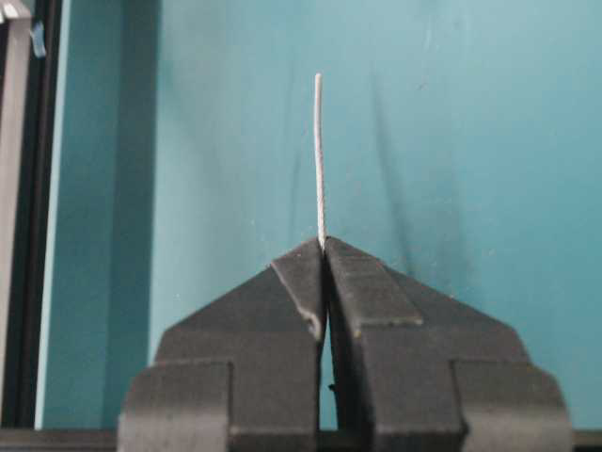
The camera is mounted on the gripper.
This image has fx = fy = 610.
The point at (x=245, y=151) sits 21 centimeters from the camera.
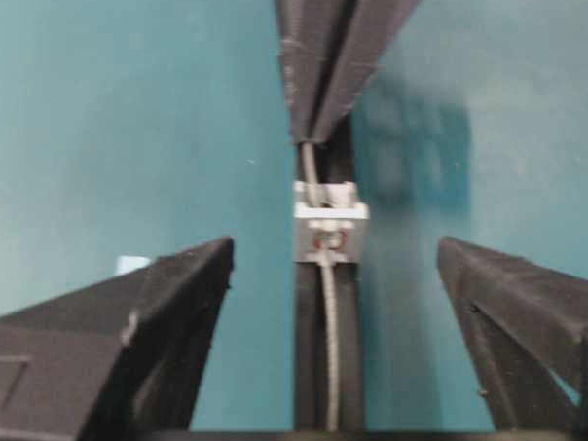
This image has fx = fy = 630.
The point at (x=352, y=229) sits 17 centimeters from the camera.
